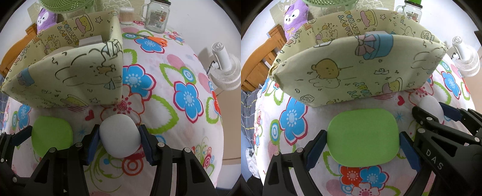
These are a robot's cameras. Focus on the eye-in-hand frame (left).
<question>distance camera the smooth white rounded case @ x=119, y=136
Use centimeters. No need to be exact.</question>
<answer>10 cm.</answer>
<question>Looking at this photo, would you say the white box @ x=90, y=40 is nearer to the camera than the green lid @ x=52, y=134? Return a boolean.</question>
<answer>False</answer>
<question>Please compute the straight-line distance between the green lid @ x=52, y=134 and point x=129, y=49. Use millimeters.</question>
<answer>228 mm.</answer>
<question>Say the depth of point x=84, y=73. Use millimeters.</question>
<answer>68 mm.</answer>
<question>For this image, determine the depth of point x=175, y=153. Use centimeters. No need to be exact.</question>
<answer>6 cm.</answer>
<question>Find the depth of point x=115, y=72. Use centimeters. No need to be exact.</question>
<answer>7 cm.</answer>
